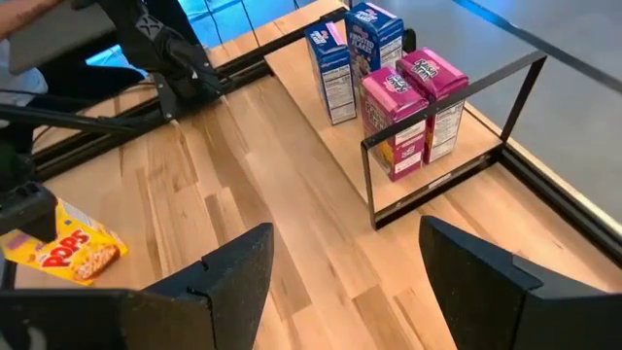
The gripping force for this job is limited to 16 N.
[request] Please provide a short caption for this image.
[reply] Robot workspace with packaged food items
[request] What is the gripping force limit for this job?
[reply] The gripping force limit is 16 N.
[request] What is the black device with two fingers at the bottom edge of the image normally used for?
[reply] Gripping and moving objects
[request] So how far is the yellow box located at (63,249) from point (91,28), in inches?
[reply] Approximately 26.0 in.
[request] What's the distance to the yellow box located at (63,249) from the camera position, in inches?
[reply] Approximately 15.9 in.
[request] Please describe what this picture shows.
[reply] The picture shows a wooden work surface with blue and pink boxes standing beside a black metal frame, a yellow package held at the left, and black gripper fingers in the foreground.
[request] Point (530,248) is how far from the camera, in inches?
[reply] Approximately 14.7 in.
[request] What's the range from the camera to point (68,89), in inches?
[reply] Approximately 45.1 in.
